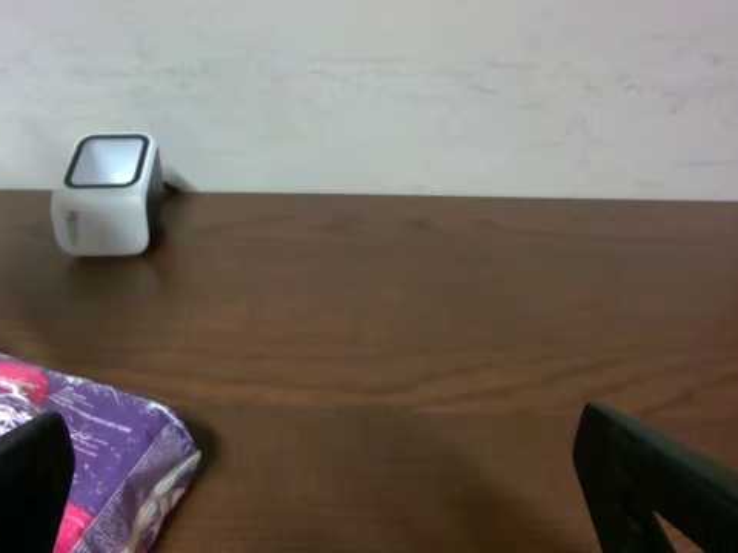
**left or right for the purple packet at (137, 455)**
left

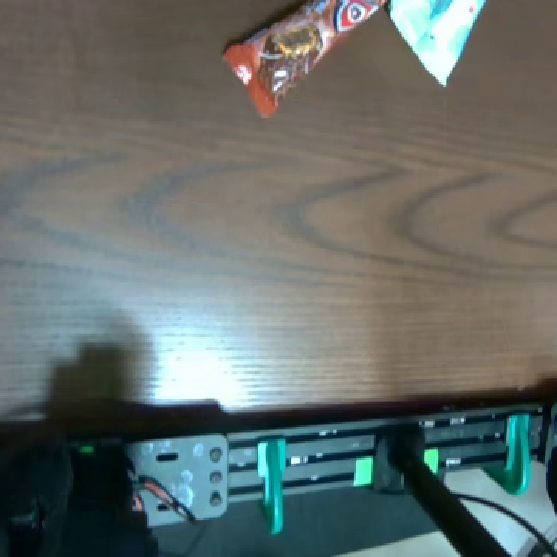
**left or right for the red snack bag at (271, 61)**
left

